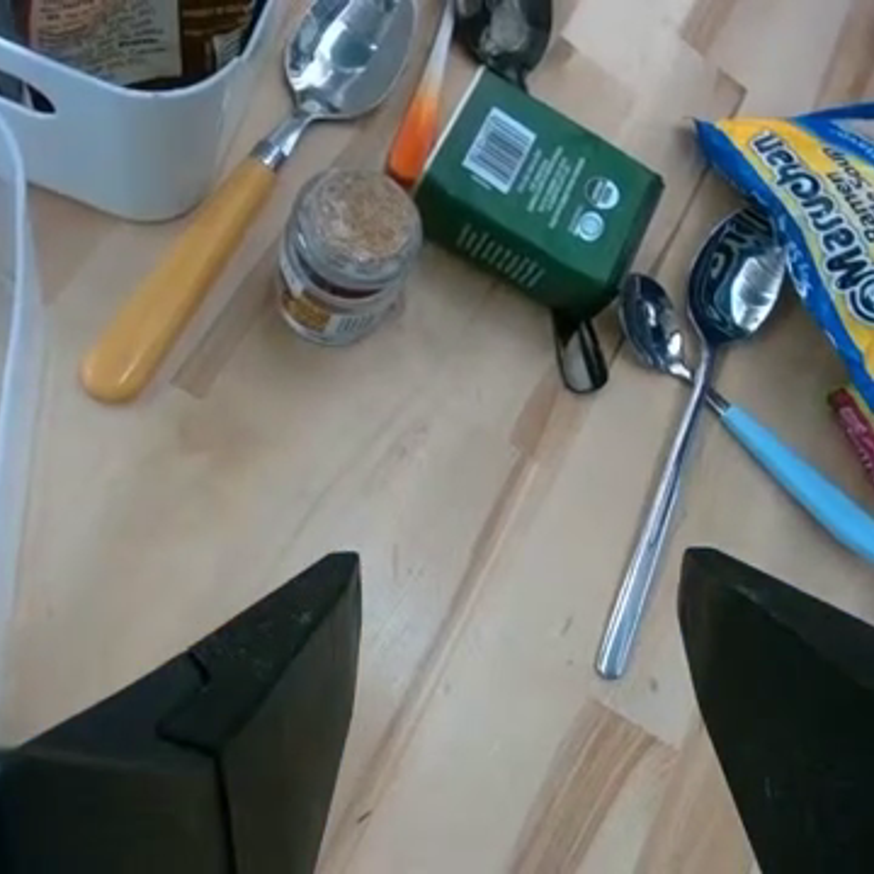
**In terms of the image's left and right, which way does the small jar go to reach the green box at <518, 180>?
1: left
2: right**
2

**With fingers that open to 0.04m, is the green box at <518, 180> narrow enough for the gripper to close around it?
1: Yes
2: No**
2

